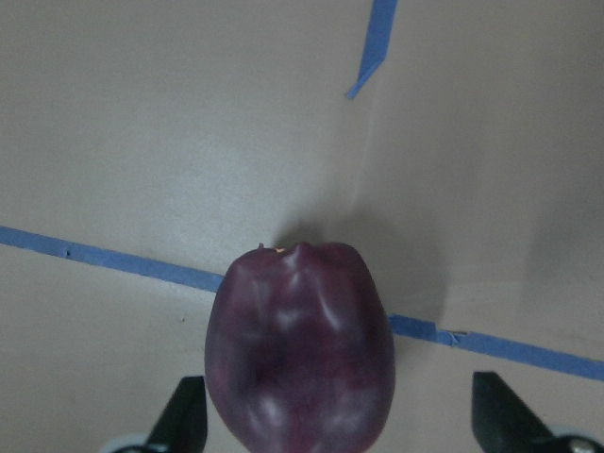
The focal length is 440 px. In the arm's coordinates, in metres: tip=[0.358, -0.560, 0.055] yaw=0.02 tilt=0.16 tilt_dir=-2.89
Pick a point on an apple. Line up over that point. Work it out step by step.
Apple: at (299, 355)
Where the gripper would land: (336, 384)
Error right in the picture ≈ -0.012 m
Error up in the picture ≈ 0.013 m
Picture right, in the arm's axes = (cos(yaw), sin(yaw)) = (cos(0.02), sin(0.02)) = (1.000, 0.020)
Picture up, in the arm's axes = (-sin(yaw), cos(yaw)) = (-0.020, 1.000)
Move = error right × picture right + error up × picture up = -0.012 × (1.000, 0.020) + 0.013 × (-0.020, 1.000) = (-0.012, 0.013) m
Target = tip + move = (0.358, -0.560) + (-0.012, 0.013) = (0.346, -0.547) m
Length of the move = √((-0.012)² + 0.013²) = 0.018 m
Lined up to begin with (within 0.02 m)? 0.018 < 0.02, so yes
